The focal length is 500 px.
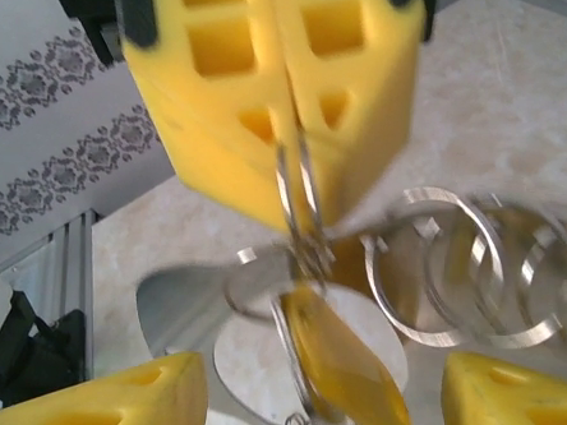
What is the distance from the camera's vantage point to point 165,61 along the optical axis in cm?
8.2

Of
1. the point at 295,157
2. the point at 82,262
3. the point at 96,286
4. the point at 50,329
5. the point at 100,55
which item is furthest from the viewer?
the point at 82,262

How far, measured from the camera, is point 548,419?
70mm

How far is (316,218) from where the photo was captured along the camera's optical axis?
0.080 m

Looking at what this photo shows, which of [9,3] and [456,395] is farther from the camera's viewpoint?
[9,3]

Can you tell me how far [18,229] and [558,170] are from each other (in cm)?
75.5

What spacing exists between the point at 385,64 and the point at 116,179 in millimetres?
776

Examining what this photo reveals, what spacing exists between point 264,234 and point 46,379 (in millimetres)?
268

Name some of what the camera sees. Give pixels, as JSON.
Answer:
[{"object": "key", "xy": [347, 375]}]

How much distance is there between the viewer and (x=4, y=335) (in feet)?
1.574

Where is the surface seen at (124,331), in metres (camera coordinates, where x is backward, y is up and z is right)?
(-0.591, -0.134, -0.179)

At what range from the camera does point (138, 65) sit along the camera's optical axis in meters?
0.082

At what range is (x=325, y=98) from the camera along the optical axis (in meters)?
0.080

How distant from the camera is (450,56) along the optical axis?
66.2cm

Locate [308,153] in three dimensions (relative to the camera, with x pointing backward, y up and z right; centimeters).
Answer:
(-7.8, 0.9, 0.4)

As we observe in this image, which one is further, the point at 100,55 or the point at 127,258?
the point at 127,258

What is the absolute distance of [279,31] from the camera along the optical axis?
0.082 m
